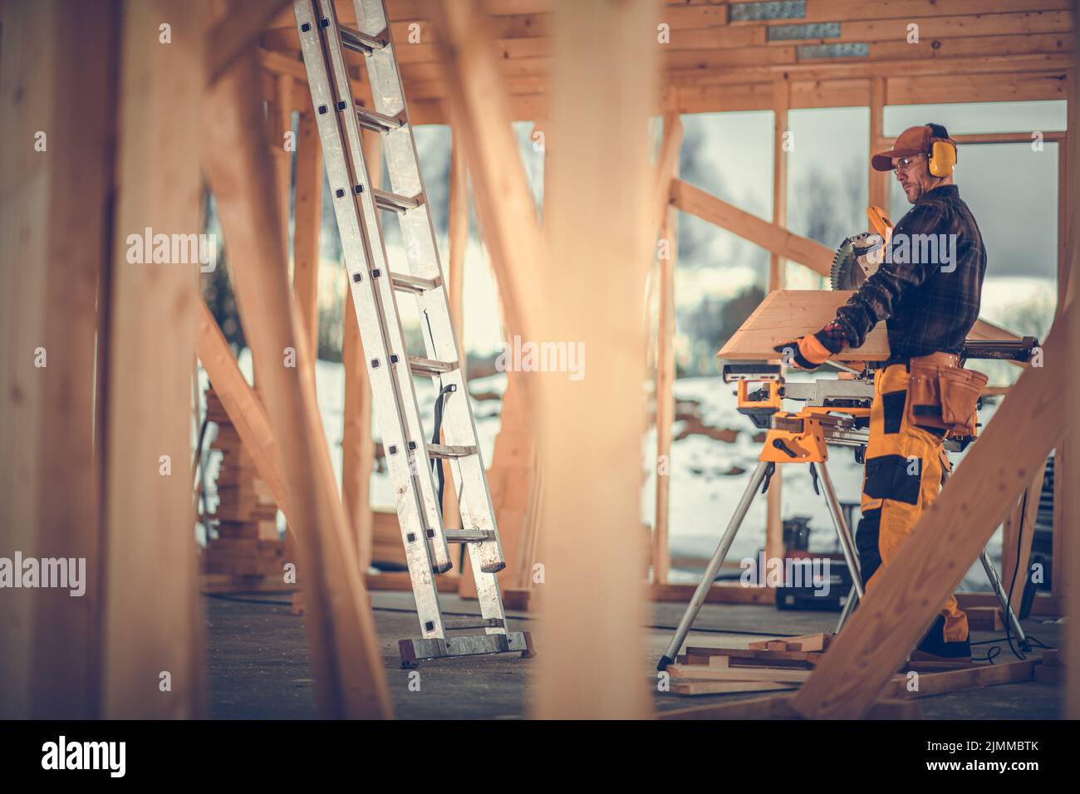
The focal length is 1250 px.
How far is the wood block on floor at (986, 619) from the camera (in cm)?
728.9
